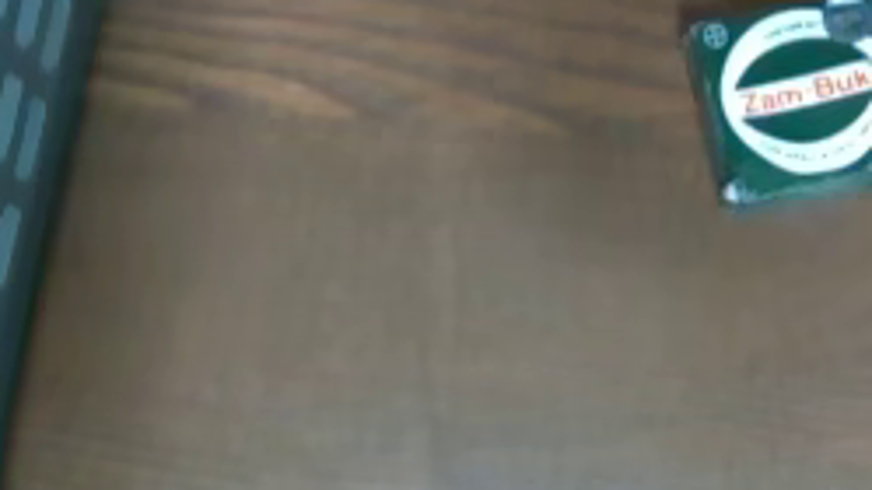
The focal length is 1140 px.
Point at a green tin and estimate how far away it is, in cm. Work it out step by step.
Pixel: (793, 68)
Edge pixels: (777, 2), (821, 189)
Apparent size = √((821 − 777)² + (189 − 2)²) = 192 px
Real size ≈ 6.5 cm
Distance from the camera = focal length × real size ÷ apparent size = 1140 × 6.5 ÷ 192 = 38.6 cm
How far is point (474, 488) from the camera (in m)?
0.391
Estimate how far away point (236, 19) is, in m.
0.418
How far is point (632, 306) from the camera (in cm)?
39.5
